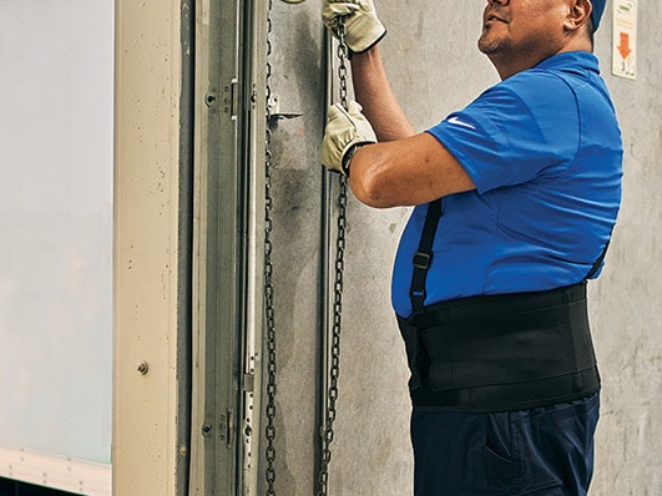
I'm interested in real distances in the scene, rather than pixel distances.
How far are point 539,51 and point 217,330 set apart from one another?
0.96m

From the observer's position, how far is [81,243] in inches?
176

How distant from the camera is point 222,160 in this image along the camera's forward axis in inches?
103

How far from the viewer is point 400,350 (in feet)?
10.4

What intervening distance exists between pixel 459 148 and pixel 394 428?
40.6 inches

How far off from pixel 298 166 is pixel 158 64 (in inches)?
16.3

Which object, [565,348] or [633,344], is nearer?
[565,348]

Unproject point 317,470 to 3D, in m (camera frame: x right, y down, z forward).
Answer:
(-0.04, 0.55, 2.87)

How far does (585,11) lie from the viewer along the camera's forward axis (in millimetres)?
2668

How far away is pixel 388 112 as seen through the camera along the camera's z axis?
2735 mm

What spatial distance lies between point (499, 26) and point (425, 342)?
29.1 inches

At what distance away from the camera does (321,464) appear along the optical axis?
9.40 ft

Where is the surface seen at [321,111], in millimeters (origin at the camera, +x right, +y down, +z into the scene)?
(-26, -333, 2865)

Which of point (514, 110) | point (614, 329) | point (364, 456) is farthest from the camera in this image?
point (614, 329)

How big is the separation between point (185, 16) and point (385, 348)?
1038 millimetres

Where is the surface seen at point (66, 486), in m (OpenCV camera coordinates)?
(-1.04, 0.94, 4.49)

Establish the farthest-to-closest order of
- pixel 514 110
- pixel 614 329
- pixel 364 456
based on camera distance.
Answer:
1. pixel 614 329
2. pixel 364 456
3. pixel 514 110

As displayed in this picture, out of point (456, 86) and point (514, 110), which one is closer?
point (514, 110)

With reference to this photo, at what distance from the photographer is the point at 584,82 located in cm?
255

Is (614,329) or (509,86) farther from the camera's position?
(614,329)

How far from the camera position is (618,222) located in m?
4.06

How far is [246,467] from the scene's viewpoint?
264 centimetres

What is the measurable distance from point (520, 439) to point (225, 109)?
0.97 metres
